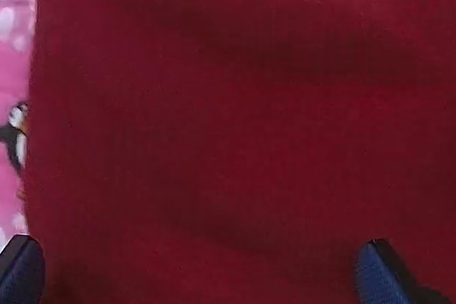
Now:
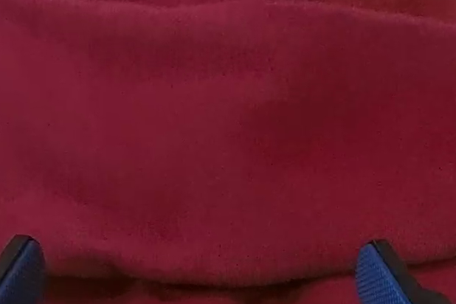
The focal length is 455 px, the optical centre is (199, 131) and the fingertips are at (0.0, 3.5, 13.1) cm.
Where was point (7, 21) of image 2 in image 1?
out of view
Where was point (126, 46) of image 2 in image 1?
[262, 35]
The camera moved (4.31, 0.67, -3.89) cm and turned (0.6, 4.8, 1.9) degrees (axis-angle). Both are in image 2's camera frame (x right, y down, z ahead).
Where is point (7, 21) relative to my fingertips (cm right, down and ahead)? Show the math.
Same point in image 1: out of view, so can't triangulate
Depth ≈ 19.4 cm
Right of the camera ≈ -9.0 cm
Down from the camera ≈ -5.1 cm
From the fingertips = (right, down, depth) - fingertips = (-9.0, -5.1, 19.4) - (0.0, 3.5, 13.1) = (-9.0, -8.6, 6.3) cm
Between the fingers? no
